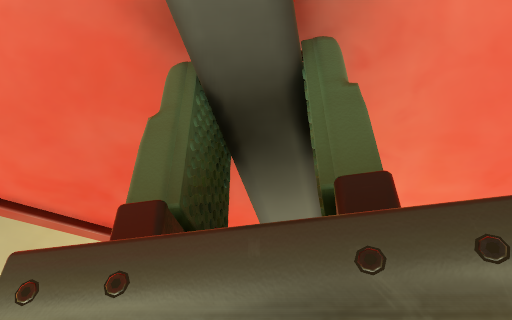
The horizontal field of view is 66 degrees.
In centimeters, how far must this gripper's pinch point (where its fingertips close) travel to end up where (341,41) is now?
4.5

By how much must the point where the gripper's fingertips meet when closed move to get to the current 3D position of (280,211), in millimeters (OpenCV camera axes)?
(8, 42, 29)

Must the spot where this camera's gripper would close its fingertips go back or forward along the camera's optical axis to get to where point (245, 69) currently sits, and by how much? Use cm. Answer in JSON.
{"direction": "back", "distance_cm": 2.7}

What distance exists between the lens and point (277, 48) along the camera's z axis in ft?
0.322

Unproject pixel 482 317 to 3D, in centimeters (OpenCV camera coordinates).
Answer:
(3.1, 2.1, 5.3)

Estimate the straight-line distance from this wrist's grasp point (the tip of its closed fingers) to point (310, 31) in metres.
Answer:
0.037

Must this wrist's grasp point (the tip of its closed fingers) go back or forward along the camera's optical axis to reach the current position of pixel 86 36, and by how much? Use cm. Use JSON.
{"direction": "forward", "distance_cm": 1.9}

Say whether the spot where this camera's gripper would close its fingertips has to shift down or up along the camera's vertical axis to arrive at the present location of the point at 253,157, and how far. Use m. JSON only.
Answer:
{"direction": "down", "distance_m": 0.020}

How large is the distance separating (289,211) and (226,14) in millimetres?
89

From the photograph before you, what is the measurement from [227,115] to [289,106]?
0.018 meters

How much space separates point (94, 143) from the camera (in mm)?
196

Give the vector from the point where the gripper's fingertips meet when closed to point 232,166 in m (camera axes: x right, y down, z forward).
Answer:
(-0.015, 0.025, 0.082)

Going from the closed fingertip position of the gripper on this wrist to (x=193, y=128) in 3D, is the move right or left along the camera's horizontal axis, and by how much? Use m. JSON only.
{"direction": "left", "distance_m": 0.018}

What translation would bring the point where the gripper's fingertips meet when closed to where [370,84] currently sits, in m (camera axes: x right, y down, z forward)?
(0.047, -0.011, 0.038)

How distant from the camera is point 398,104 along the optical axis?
0.177m

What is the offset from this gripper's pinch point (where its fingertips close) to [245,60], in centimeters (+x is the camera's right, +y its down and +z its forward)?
(-0.5, -0.4, -2.9)

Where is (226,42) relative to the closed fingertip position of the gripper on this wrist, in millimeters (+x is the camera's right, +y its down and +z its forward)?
(-9, -8, -34)

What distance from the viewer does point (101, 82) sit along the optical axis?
0.166 meters

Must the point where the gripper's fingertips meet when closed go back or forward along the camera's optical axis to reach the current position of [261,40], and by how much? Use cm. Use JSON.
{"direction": "back", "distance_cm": 3.4}
